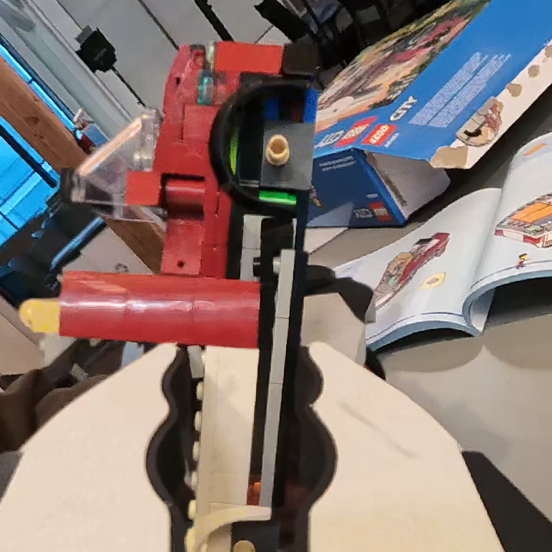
distance from pixel [36, 328] to the blue set box at [476, 74]? Best guess: 39.4 cm.
What's the depth of pixel [227, 474] in this frame? Estimated at 13.5 cm.
Report the depth value at the blue set box at [476, 74]. Roughly 44.4 cm from the viewpoint.
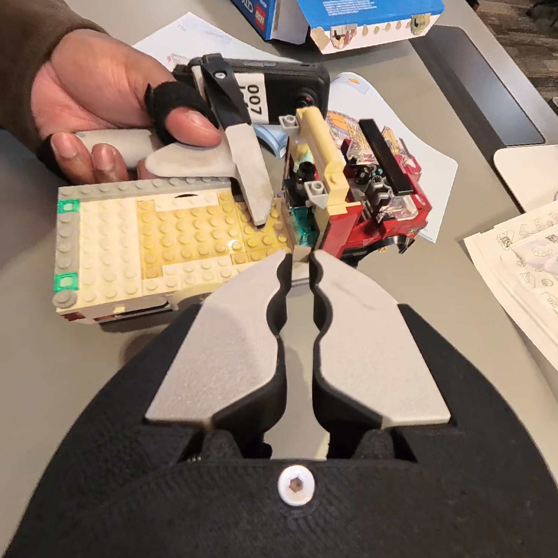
distance from pixel [310, 353] to the brick-built truck model at [183, 236]? Best guess: 12.9 cm.
What's the depth of the brick-built truck model at [183, 236] in this frame? Estimated at 15.3 cm.
Report the depth value at pixel [201, 126]. Roughly 16.1 cm from the viewpoint.
